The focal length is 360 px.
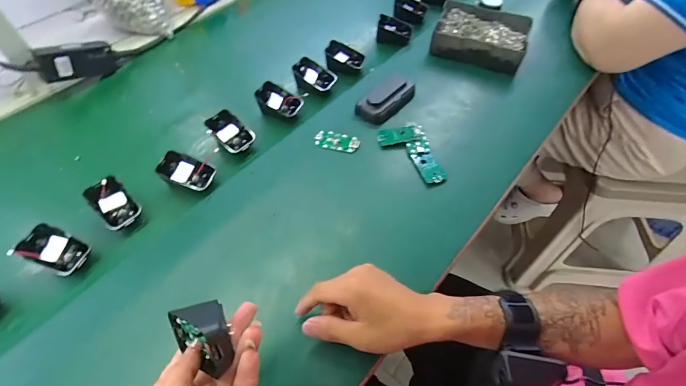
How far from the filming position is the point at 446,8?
0.68 meters

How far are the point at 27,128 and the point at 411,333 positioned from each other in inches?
28.28

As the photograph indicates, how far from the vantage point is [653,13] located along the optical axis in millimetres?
629

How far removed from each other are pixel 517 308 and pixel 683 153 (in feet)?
2.18

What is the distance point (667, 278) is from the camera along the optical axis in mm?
332

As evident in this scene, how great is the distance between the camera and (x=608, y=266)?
104.5 centimetres

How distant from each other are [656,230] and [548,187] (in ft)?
1.86

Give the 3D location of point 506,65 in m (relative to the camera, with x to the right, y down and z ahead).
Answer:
(0.287, -0.224, 0.639)

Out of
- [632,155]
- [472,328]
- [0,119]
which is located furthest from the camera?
[632,155]

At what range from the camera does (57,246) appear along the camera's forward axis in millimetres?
433

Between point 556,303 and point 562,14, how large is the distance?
2.017 feet

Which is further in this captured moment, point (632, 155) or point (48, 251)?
point (632, 155)

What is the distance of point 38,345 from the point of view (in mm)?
410

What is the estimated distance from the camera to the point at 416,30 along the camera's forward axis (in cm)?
71.2

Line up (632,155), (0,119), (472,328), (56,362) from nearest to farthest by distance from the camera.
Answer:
(472,328), (56,362), (0,119), (632,155)

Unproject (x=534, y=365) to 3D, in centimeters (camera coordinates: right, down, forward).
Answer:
(17.9, 16.1, 34.0)

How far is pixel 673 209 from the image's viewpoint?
0.81 m

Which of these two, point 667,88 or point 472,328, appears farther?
point 667,88

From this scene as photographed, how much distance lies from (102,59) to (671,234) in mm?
1654

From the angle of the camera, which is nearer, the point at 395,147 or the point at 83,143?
the point at 395,147

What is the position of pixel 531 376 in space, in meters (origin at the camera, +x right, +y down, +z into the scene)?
(0.174, 0.169, 0.335)

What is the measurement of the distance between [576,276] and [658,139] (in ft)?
1.57

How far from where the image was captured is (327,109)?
58.2cm
